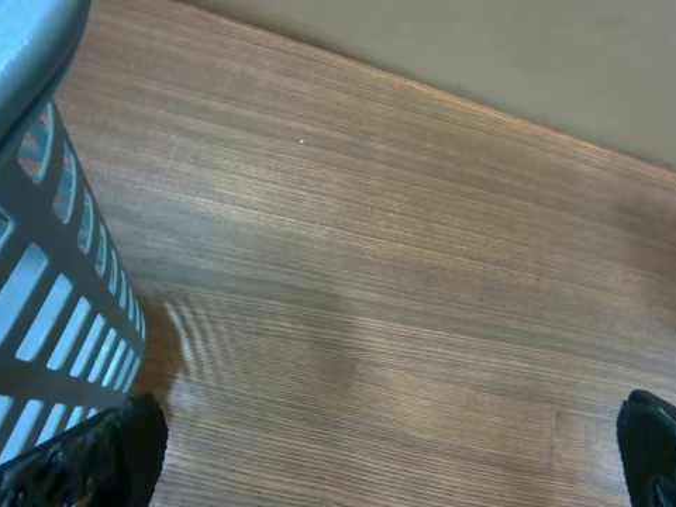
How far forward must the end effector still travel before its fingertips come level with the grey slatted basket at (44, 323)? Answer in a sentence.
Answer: The axial distance from the jaws to the grey slatted basket at (44, 323) is 48 mm.
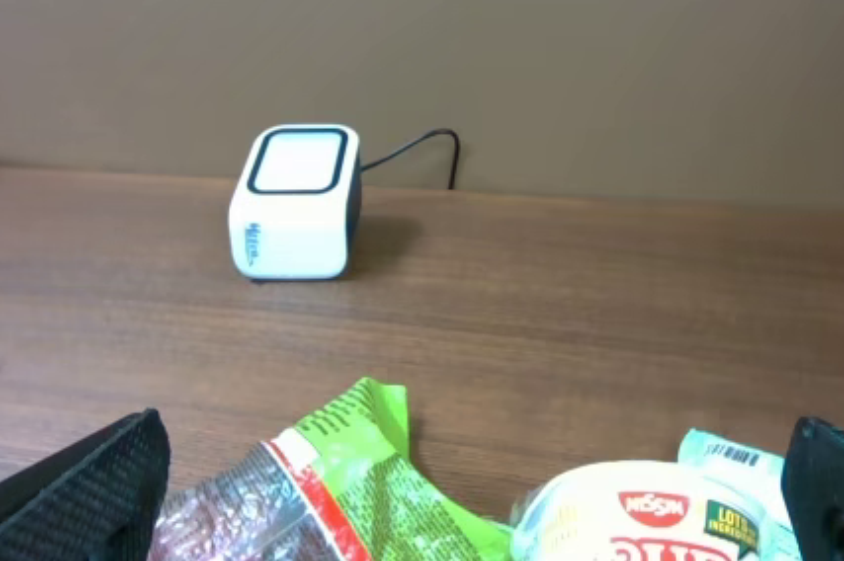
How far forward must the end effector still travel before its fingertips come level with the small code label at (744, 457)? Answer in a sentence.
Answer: The axial distance from the jaws to the small code label at (744, 457) is 148 mm.
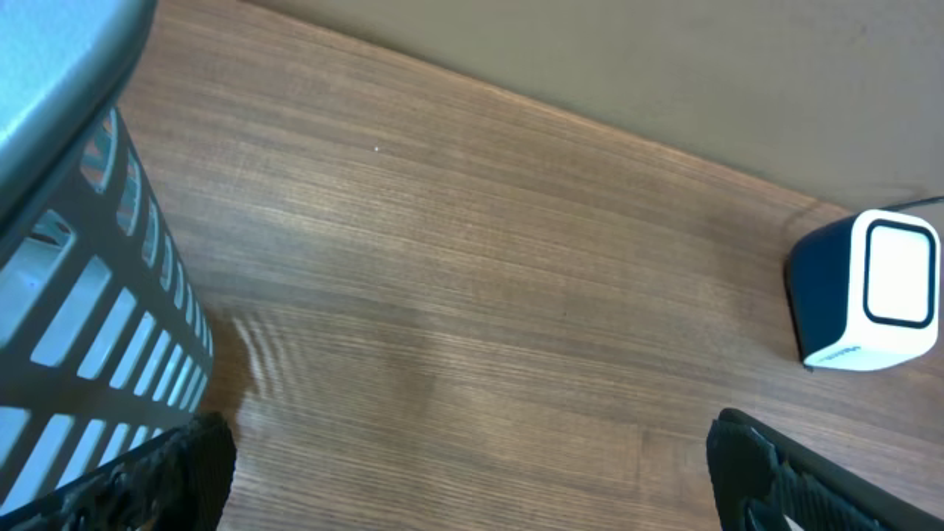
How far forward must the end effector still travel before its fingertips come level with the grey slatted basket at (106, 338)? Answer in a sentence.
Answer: The axial distance from the jaws to the grey slatted basket at (106, 338) is 48 mm.
